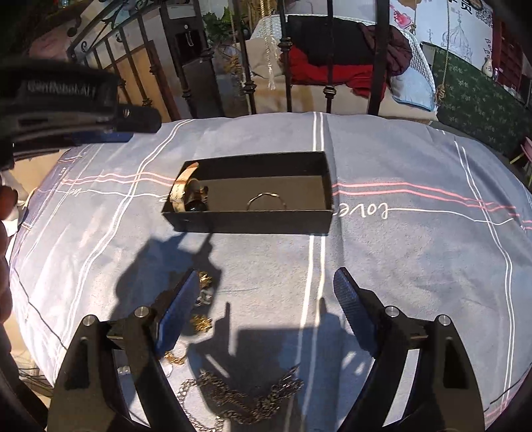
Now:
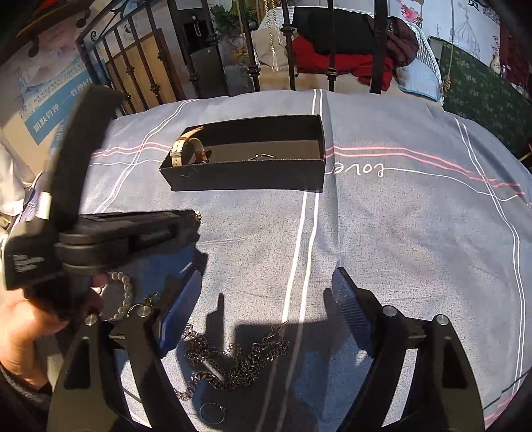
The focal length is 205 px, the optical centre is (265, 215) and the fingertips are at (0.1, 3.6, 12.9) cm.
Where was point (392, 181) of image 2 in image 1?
[396, 224]
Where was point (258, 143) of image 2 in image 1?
[259, 178]
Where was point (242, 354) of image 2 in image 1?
[261, 393]
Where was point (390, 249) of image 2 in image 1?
[392, 293]
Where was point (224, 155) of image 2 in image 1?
[224, 193]
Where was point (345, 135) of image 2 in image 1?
[349, 170]
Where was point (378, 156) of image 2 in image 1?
[382, 193]
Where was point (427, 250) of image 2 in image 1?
[425, 292]
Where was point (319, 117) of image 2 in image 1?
[324, 154]
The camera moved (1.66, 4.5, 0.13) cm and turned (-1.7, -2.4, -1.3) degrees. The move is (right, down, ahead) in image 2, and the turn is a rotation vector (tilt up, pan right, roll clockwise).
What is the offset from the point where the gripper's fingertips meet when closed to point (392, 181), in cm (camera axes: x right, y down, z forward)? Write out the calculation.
In image 1: (396, 224)
Lens distortion: too large to triangulate
Depth by eye ≈ 19.8 cm
Right of the camera ≈ 14.5 cm
Down from the camera ≈ -3.8 cm
From the fingertips = (right, down, depth) − fingertips = (14.5, -3.8, 19.8) − (0.1, 3.6, 12.9) = (14.4, -7.4, 6.9) cm
Would closing now pinch that exact spot? no
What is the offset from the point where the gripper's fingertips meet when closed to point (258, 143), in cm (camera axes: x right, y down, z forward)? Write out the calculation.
In image 1: (259, 178)
Lens distortion: too large to triangulate
Depth by eye ≈ 28.8 cm
Right of the camera ≈ -1.0 cm
Down from the camera ≈ -10.6 cm
From the fingertips = (right, down, depth) − fingertips = (-1.0, -10.6, 28.8) − (0.1, 3.6, 12.9) = (-1.1, -14.2, 15.9) cm
Would closing now pinch that exact spot? no
